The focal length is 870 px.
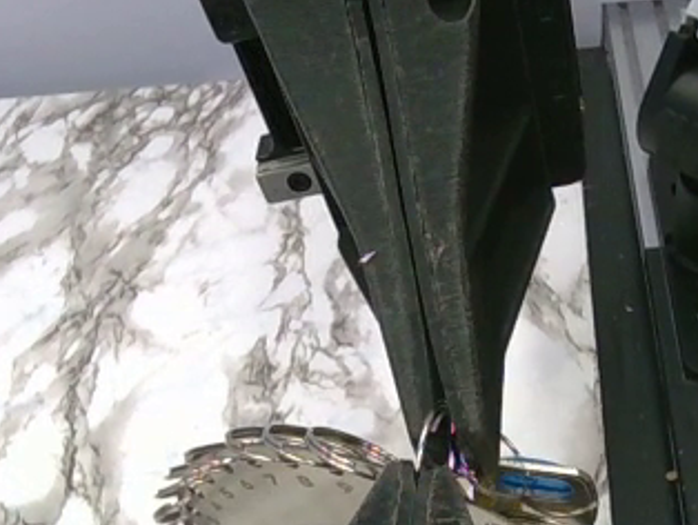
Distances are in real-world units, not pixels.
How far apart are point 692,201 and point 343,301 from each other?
225mm

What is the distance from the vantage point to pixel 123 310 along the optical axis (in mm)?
605

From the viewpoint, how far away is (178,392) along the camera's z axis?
1.778 feet

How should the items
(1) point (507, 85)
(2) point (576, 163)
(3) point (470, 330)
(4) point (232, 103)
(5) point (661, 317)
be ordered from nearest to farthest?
1. (3) point (470, 330)
2. (1) point (507, 85)
3. (2) point (576, 163)
4. (5) point (661, 317)
5. (4) point (232, 103)

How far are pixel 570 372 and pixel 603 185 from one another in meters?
0.17

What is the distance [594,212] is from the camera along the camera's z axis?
59.1 centimetres

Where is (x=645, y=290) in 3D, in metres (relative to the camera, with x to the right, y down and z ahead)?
(0.187, 0.017, 0.534)

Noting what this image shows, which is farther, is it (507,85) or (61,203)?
(61,203)

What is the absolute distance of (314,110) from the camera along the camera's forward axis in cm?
15.7

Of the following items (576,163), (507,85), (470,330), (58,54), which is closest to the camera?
(470,330)

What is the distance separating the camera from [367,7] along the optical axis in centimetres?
15.8

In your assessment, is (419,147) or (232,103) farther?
(232,103)

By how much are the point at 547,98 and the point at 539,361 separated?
1.103 ft

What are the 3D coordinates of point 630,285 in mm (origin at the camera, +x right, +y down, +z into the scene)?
(179, 14, 539)

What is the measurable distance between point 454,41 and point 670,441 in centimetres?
36.8

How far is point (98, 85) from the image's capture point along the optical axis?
2.853 feet

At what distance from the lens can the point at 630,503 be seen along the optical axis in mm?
431

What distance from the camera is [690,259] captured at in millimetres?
516

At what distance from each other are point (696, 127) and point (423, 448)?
35.4 cm

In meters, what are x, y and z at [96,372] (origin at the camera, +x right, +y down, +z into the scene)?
(-0.158, 0.071, 0.568)

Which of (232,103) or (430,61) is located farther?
(232,103)

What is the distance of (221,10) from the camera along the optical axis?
181mm
